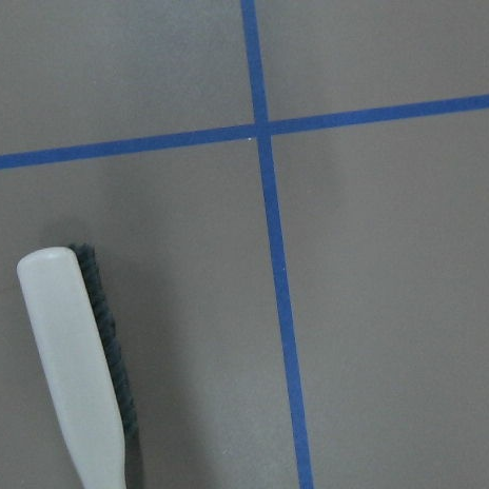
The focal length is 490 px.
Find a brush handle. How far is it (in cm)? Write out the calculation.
Position in the image: (50, 276)
Edge pixels: (48, 387), (107, 371)
Size in pixels = sqrt((107 - 48)^2 + (387 - 371)^2) = 61 px
Actual size ≈ 3.8 cm
Distance = focal length * actual size / size in pixels = 490 * 3.8 / 61 = 30.5 cm
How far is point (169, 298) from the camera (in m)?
0.353
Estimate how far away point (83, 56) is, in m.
0.352
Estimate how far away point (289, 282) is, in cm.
35.0
